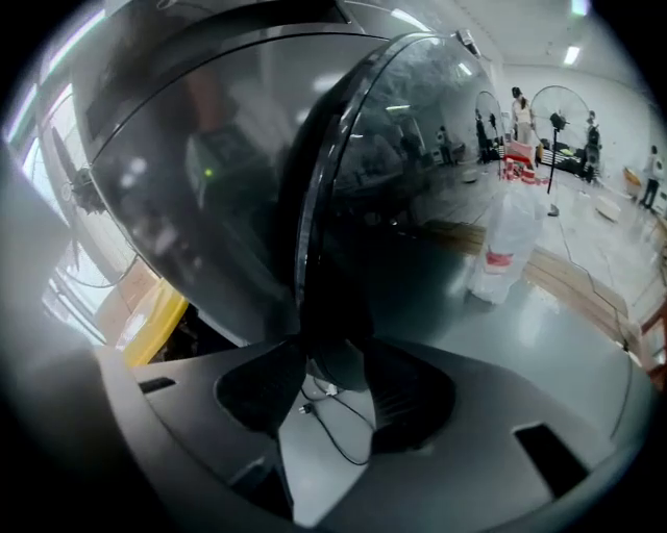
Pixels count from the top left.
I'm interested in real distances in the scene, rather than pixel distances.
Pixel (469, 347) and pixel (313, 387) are 0.590 meters apart.
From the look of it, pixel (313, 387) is 0.514 meters from the camera.
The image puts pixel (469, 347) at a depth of 0.400 meters.
